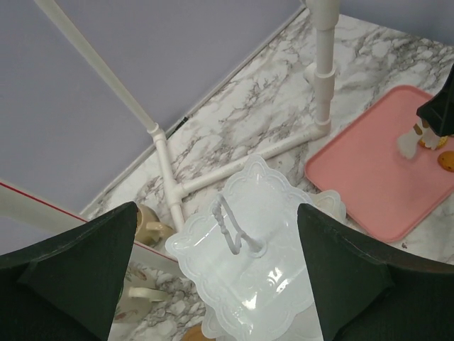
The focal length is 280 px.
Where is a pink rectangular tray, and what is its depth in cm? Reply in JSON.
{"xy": [388, 191], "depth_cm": 51.4}
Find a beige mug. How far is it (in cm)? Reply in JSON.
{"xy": [152, 231], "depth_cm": 54.5}
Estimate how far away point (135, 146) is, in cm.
72.6
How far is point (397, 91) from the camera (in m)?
0.602
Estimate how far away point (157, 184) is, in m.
0.684
